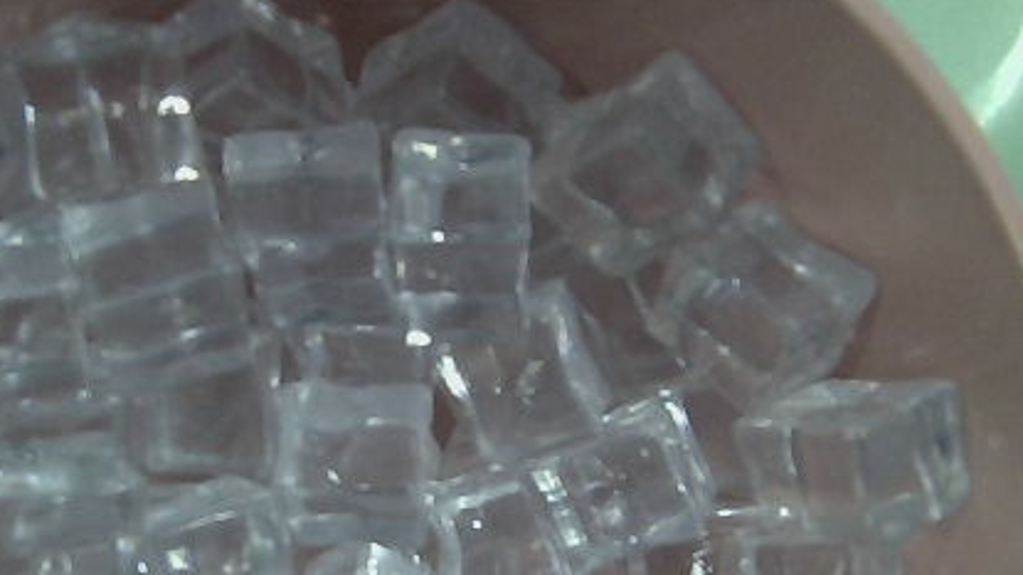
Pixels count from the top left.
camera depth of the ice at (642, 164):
16.7 cm
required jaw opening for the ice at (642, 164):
2.9 cm
